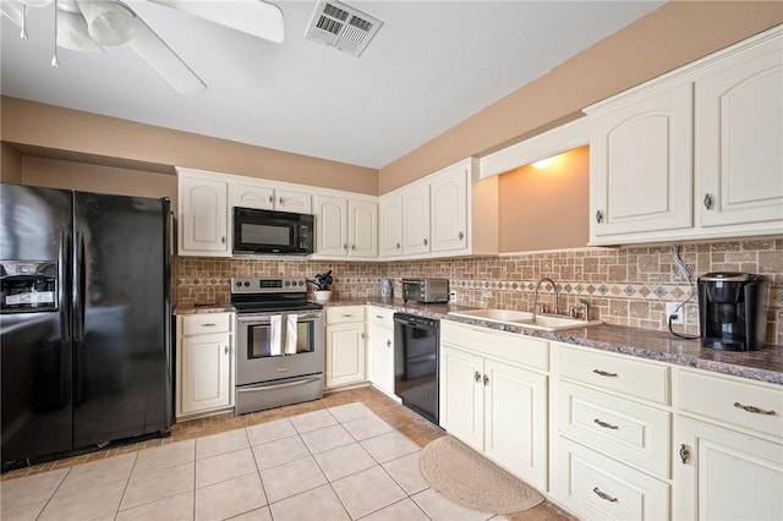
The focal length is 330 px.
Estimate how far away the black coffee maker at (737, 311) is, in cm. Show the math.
Opposite edges: (734, 271), (734, 351)
Actual size ≈ 32.0 cm
Size in pixels = 351 - 271 = 80 px
Depth = focal length * actual size / size in pixels = 330 * 32.0 / 80 = 132.0 cm
